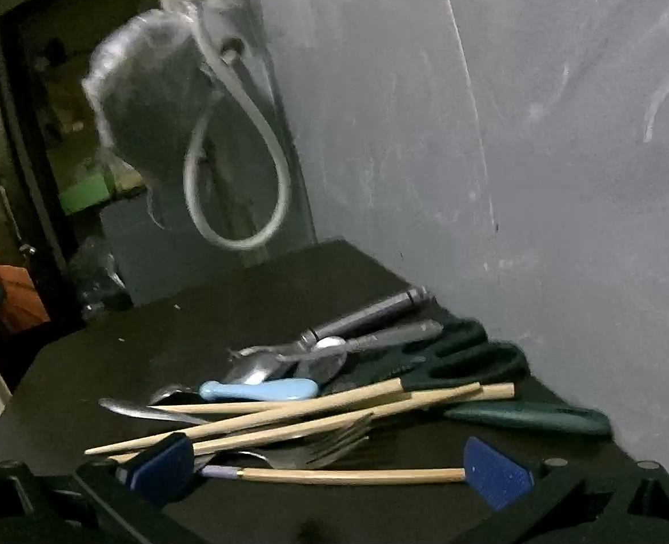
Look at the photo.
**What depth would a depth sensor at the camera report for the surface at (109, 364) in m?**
0.398 m or so.

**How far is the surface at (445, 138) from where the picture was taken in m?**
That's 0.259 m.

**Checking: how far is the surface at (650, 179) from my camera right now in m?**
That's 0.122 m.

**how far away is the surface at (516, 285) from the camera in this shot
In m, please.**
I'd say 0.237 m.

